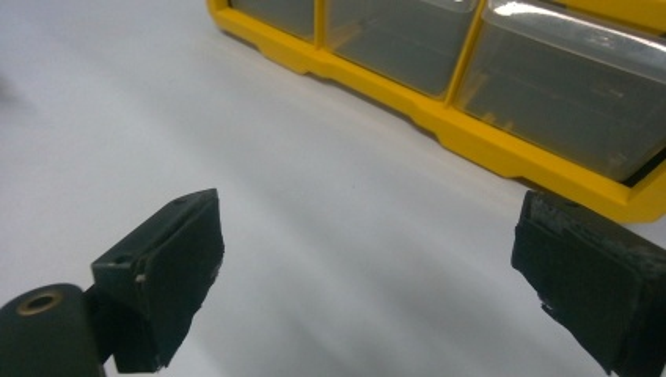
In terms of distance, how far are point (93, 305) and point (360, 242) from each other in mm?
151

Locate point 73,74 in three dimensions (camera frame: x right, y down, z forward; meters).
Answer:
(-0.228, -0.100, 0.297)

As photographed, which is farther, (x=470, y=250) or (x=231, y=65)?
(x=231, y=65)

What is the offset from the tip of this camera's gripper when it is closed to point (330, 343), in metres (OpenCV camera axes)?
(-0.010, 0.068, 0.051)

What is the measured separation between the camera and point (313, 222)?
0.208 metres

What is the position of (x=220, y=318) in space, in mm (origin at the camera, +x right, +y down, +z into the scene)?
(-56, 65, 169)

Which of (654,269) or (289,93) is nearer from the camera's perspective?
(654,269)

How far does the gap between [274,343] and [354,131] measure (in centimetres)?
16.1

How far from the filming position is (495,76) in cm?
21.0

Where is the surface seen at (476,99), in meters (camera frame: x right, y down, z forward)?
(0.096, -0.059, 0.227)

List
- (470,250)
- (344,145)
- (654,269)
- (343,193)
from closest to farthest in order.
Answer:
1. (654,269)
2. (470,250)
3. (343,193)
4. (344,145)

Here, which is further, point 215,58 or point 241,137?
point 215,58

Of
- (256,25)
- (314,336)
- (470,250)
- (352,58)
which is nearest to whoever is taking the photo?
(314,336)

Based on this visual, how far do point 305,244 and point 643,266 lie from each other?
0.156 meters

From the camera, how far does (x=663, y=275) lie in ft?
0.187

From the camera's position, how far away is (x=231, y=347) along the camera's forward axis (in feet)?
0.527

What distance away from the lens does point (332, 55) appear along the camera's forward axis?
0.932 ft

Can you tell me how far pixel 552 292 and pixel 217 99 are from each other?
268mm

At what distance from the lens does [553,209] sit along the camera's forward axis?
3.06 inches

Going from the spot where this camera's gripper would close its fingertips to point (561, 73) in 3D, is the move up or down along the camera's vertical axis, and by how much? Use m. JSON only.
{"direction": "up", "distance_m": 0.070}

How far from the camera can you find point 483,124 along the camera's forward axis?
23.3 cm

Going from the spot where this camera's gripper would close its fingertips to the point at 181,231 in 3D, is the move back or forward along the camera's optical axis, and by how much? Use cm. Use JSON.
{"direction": "back", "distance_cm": 4.0}

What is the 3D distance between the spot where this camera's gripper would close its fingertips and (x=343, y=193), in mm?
110

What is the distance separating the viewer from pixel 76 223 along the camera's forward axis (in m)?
0.201

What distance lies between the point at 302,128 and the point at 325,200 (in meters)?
0.072

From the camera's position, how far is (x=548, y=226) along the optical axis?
3.11 inches

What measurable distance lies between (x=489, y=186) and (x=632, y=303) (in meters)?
0.180
